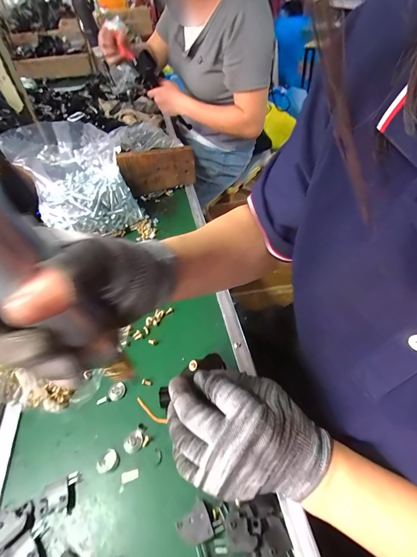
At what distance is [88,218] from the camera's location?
1.523 ft

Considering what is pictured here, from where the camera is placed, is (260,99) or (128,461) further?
(260,99)

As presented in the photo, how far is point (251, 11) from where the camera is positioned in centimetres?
64.3

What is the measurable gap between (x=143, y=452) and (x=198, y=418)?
116 mm

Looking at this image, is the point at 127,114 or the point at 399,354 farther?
the point at 127,114

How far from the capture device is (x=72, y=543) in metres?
0.238

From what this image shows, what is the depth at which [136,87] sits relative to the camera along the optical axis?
3.559 feet

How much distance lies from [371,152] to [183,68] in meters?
0.870

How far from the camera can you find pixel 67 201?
1.430ft

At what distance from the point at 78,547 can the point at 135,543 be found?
0.047 meters

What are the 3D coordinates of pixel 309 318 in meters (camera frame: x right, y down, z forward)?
(0.090, 0.036, 0.255)

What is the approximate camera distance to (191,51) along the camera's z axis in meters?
0.762

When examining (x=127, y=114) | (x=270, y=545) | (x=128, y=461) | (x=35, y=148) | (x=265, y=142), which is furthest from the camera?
(x=265, y=142)

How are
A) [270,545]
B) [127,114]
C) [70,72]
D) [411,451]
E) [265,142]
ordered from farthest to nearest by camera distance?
[70,72], [265,142], [127,114], [270,545], [411,451]

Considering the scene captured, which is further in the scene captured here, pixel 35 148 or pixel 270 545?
pixel 35 148

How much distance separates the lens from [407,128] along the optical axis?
0.158m

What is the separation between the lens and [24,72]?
1180 millimetres

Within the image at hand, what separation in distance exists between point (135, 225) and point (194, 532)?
0.445 meters

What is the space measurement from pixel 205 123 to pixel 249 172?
0.292 m

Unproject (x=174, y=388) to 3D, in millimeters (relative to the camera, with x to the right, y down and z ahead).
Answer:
(-29, 93, 239)

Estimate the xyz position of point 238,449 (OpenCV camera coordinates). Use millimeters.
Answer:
(21, 118, 196)

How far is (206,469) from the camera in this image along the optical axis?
0.680ft

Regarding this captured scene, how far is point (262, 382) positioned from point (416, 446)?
10.8 centimetres
